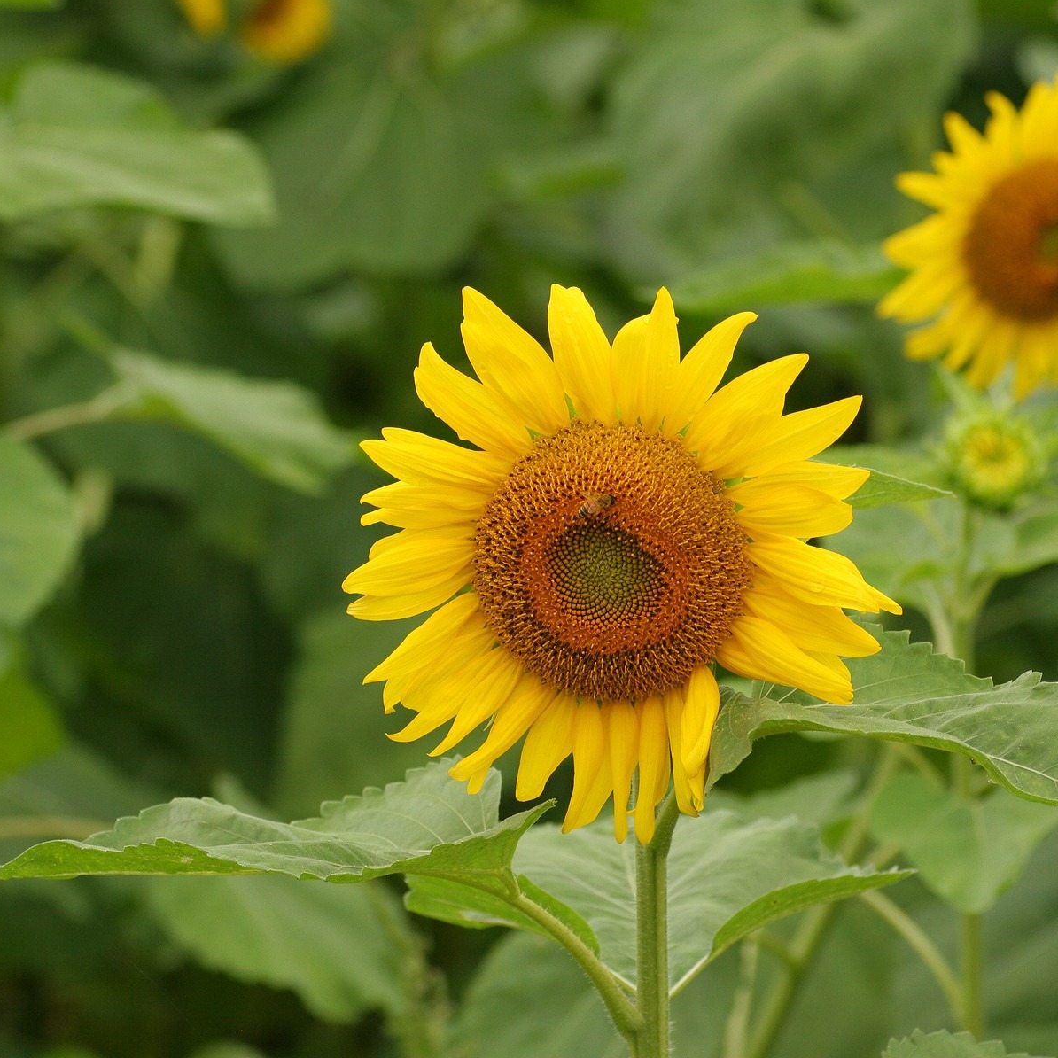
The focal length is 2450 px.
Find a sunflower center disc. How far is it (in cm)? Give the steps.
Location: (611, 562)
Endpoints: (535, 443), (686, 681)
Span in pixels = sqrt((686 - 535)**2 + (681 - 443)**2) = 282 px
True span ~ 8.2 cm
Depth = focal length * true span / span in pixels = 2450 * 8.2 / 282 = 71.2 cm
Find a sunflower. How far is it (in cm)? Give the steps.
Location: (606, 551)
Endpoints: (393, 738), (802, 363)
Span in pixels = sqrt((802 - 393)**2 + (738 - 363)**2) = 555 px
True span ~ 16.2 cm
Depth = focal length * true span / span in pixels = 2450 * 16.2 / 555 = 71.5 cm
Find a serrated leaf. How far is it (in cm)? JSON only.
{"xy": [311, 843], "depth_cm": 66.7}
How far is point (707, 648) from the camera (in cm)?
70.7
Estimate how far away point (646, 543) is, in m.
0.713
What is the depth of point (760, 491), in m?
0.706
